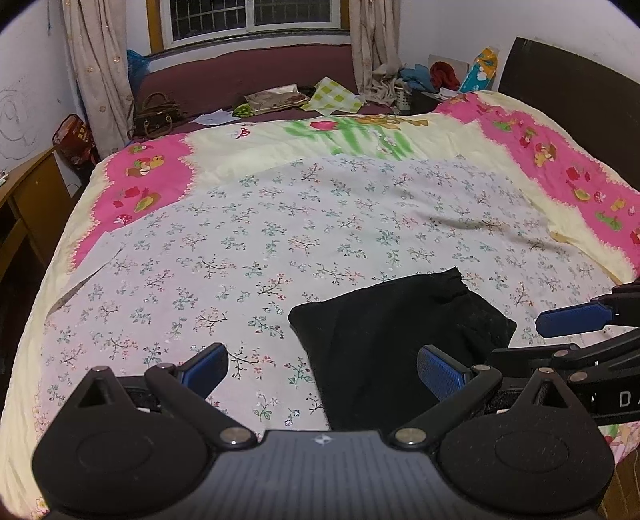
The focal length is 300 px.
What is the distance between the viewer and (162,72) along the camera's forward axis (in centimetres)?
144.1

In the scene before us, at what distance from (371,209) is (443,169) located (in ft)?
0.816

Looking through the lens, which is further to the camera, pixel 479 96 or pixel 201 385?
pixel 479 96

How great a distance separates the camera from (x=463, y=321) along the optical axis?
357mm

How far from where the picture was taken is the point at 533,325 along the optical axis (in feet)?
1.294

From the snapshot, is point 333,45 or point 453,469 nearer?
point 453,469

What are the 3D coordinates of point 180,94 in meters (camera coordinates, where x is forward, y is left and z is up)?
(1.540, 0.929, 1.204)

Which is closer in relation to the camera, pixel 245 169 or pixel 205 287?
pixel 205 287

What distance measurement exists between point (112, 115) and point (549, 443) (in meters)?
2.239

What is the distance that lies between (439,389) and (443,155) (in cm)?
89.8

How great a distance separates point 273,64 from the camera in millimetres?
1610

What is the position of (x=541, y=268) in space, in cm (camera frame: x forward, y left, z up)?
(48.2, -45.3, 1.4)

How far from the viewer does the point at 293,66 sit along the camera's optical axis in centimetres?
164.4

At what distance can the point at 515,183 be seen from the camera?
2.373ft

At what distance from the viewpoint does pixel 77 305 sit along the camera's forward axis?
0.417m

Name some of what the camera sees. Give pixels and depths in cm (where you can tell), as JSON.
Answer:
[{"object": "handbag", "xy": [154, 116], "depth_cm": 143.5}, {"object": "floral sheet", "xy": [280, 224], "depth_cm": 56.1}, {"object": "black pants", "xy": [396, 336], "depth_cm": 33.3}, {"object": "dark headboard", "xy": [568, 96]}]

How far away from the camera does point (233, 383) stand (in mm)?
337

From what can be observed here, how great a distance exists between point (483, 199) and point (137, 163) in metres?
1.004
